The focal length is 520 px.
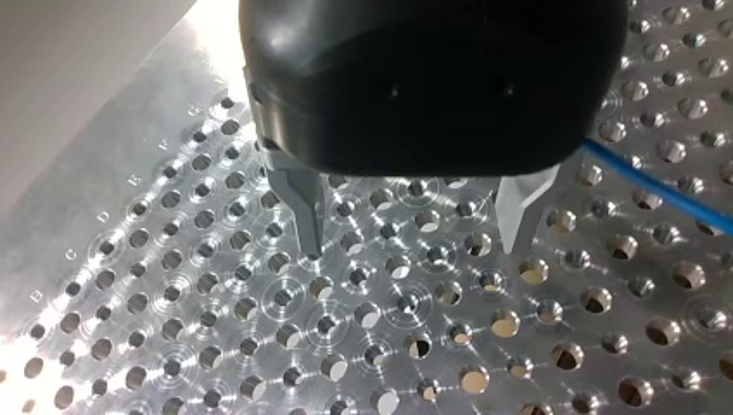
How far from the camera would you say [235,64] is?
24.8 centimetres

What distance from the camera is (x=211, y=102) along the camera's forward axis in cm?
24.1

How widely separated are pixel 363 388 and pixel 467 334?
3.8 cm

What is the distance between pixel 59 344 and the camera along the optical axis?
0.666ft

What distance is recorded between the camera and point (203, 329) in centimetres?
19.2

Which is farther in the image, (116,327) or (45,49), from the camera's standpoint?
(45,49)

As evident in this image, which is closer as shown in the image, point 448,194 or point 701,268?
point 701,268

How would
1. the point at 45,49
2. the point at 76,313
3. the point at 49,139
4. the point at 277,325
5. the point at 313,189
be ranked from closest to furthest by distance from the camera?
the point at 313,189 < the point at 277,325 < the point at 76,313 < the point at 49,139 < the point at 45,49

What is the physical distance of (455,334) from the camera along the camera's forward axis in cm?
17.2

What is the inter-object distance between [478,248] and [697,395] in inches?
3.03

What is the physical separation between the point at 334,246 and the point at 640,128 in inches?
4.59

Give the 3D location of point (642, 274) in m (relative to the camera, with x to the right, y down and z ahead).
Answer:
(0.084, 0.016, 0.165)

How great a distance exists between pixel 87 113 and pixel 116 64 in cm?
3.1

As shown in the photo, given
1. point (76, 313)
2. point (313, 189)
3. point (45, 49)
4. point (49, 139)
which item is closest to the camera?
point (313, 189)

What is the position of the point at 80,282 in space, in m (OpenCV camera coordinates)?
(-0.118, 0.024, 0.214)

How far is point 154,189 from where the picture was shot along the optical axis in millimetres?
226

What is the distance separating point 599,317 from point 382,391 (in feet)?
0.233

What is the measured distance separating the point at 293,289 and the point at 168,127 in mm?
106

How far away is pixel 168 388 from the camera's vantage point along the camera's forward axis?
0.185 m

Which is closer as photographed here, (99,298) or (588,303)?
(588,303)

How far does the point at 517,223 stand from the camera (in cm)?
15.6

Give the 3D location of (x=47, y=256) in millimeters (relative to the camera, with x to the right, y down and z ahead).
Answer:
(-138, 14, 224)

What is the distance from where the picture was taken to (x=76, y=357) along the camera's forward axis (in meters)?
0.199
